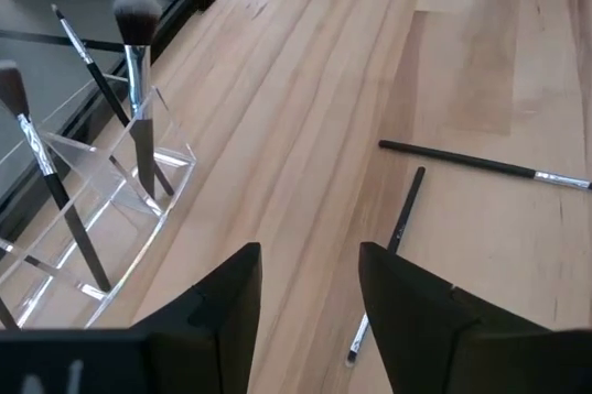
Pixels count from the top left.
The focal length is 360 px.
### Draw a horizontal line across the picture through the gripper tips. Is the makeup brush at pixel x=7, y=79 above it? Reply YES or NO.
YES

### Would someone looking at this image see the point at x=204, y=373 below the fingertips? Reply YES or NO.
YES

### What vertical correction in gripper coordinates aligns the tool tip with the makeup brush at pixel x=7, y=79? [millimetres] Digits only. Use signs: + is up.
51

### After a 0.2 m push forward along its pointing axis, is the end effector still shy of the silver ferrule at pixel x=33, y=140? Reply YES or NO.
NO

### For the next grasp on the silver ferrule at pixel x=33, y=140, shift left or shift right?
left

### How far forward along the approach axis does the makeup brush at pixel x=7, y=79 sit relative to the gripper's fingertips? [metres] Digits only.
0.123

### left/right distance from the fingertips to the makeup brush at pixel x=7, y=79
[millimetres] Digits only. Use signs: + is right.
-173

